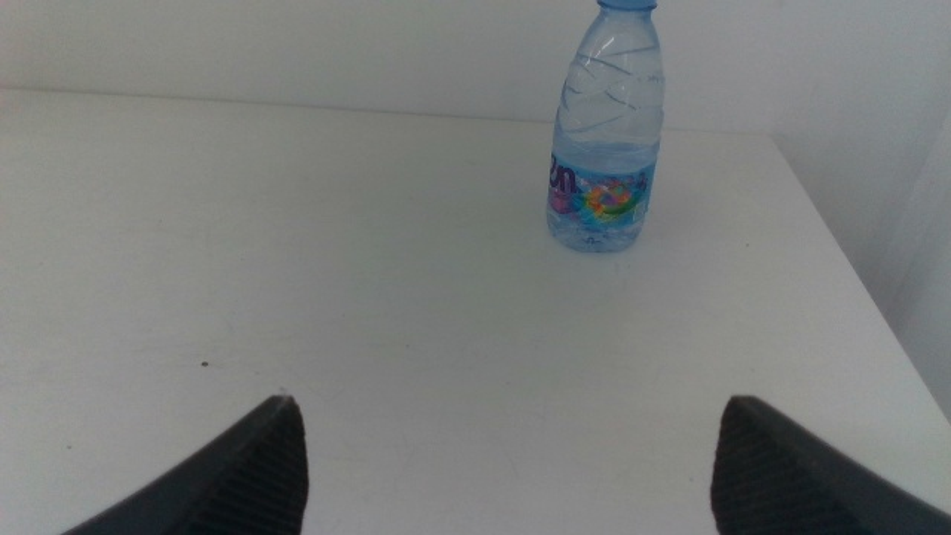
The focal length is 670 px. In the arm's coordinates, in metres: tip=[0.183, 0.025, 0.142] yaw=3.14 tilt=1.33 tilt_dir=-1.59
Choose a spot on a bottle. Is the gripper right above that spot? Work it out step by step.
Bottle: at (605, 134)
Going straight down, the gripper lands: below the image
Error right in the image ≈ 0.072 m
Error up in the image ≈ 0.289 m
Image right, in the arm's axes = (cos(yaw), sin(yaw)) = (cos(3.14), sin(3.14)) = (-1.000, 0.002)
Image up, in the arm's axes = (-sin(yaw), cos(yaw)) = (-0.002, -1.000)
Move = error right × image right + error up × image up = 0.072 × (-1.000, 0.002) + 0.289 × (-0.002, -1.000) = (-0.073, -0.289) m
Goal = tip + move = (0.183, 0.025) + (-0.073, -0.289) = (0.110, -0.264) m
Length of the move = √((-0.073)² + (-0.289)²) = 0.298 m
Lined up (within 0.02 m)? 0.298 ≥ 0.02, so no
